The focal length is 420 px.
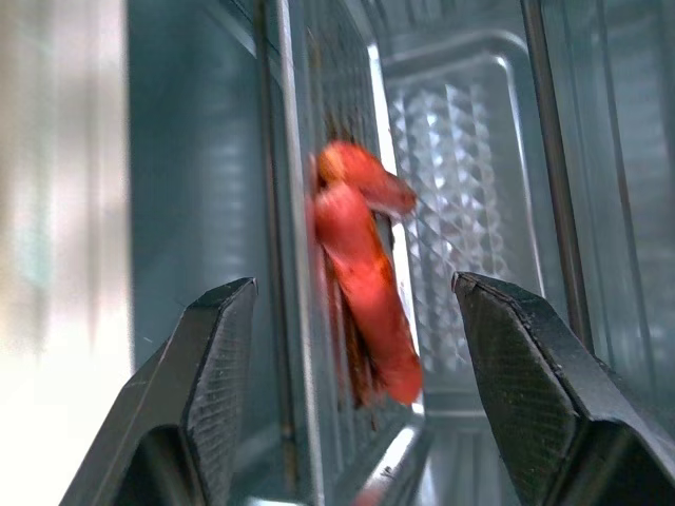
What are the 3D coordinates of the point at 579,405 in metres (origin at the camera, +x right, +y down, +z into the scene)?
(0.035, 0.021, 0.057)

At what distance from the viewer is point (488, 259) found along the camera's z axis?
0.269 m

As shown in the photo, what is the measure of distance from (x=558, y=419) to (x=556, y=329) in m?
0.016

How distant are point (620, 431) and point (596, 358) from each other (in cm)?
1.2

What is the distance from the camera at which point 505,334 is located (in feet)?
0.247

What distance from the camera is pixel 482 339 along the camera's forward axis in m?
0.087

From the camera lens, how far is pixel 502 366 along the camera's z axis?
7.7 centimetres

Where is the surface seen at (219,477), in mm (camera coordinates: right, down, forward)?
(-18, 37, 68)

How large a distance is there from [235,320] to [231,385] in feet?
0.043

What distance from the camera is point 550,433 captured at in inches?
2.44

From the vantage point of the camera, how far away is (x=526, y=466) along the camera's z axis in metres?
0.069

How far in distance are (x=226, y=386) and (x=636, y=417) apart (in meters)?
0.063

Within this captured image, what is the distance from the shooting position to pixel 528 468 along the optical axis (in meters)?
0.068

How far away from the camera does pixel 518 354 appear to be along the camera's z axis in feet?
0.232

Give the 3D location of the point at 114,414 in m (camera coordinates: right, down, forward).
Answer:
(-0.032, 0.024, 0.062)

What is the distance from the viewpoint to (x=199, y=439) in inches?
2.43
